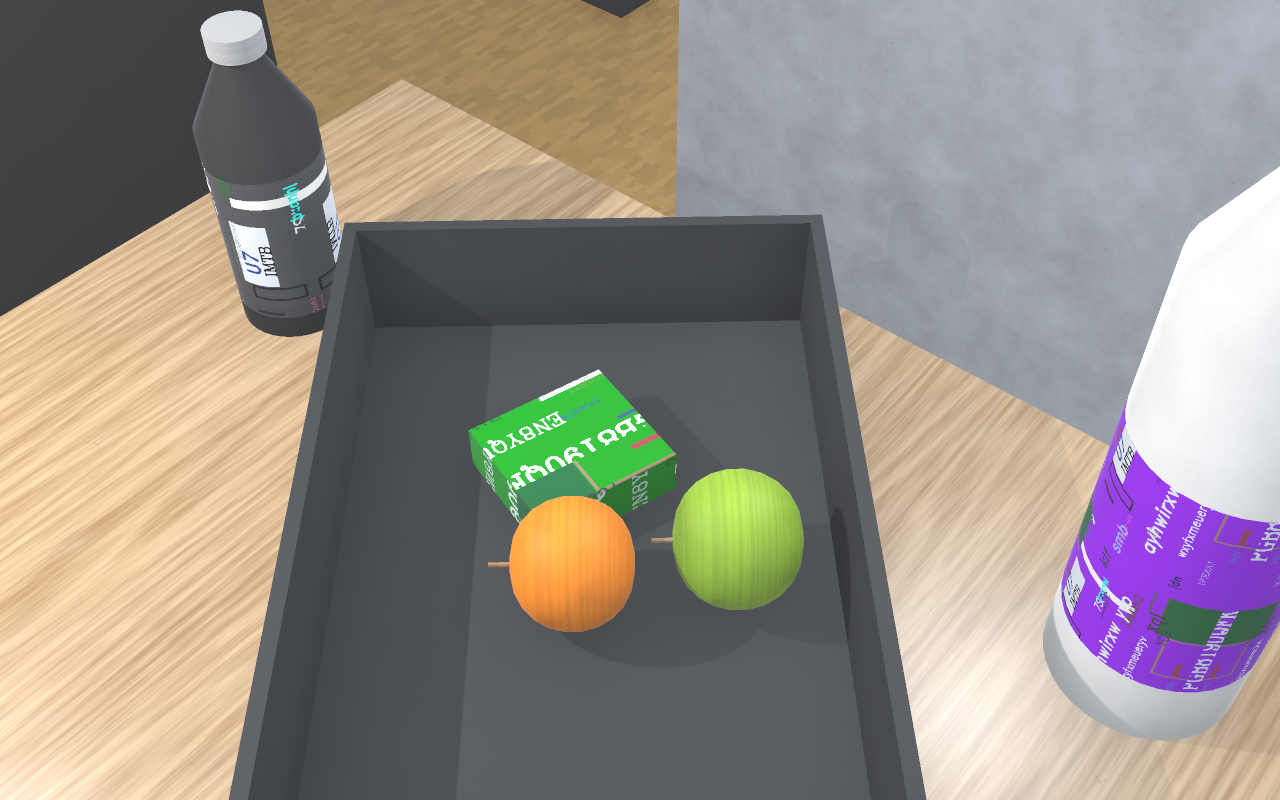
quick check: the bottle at (x=266, y=180) or the spot at (x=1118, y=260) closer to cam? the bottle at (x=266, y=180)
How much distance separates the camera from the spot at (x=1188, y=107), in meters? roughly 0.959m
I need the actual distance from the spot at (x=241, y=396) to the bottle at (x=266, y=180), not the on-screen one. [meters] roughly 0.124m
Given the spot at (x=1214, y=548) and the spot at (x=241, y=396), return the one closer to the camera. the spot at (x=1214, y=548)
How far from the spot at (x=280, y=291) is the box at (x=574, y=450), in meters? roughly 0.204m
Roughly how far is the spot at (x=812, y=786) from the spot at (x=1118, y=260) in the actual scene, in meters? roughly 0.628m
From the camera's point of view, which is nearer: the spot at (x=280, y=291) or the spot at (x=863, y=648)? the spot at (x=863, y=648)
the camera and the box at (x=574, y=450) less than 0.3m apart? Answer yes or no. no
